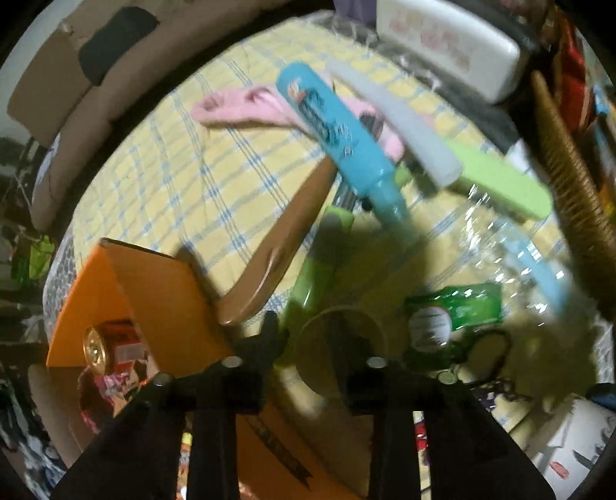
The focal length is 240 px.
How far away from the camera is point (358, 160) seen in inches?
5.56

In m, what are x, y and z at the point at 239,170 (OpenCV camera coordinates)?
(-0.057, -0.077, 0.200)

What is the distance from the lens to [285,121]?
186 mm

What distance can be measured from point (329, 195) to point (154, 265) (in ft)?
0.456

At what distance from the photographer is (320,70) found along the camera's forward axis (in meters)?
0.203

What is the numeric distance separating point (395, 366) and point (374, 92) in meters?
0.205

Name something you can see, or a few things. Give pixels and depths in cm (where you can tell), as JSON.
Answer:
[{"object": "yellow checked cloth", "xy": [162, 181], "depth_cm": 22.4}, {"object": "blue bottle", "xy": [339, 139], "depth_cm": 14.3}, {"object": "can", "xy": [96, 348]}, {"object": "orange box", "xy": [154, 292], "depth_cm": 12.4}]

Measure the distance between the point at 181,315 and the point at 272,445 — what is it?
0.331 ft

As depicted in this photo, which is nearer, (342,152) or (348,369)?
(348,369)

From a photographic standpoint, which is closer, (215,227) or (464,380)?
(464,380)

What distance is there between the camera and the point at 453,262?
149 mm

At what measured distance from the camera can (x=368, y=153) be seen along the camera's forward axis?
5.48 inches

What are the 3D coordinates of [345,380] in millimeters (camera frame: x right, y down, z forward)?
(14, 41, 70)

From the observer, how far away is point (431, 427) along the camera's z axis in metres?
0.047

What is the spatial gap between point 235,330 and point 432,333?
0.146 m

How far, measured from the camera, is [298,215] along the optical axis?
0.167m

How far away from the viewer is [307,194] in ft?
0.553

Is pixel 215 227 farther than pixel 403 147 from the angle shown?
Yes
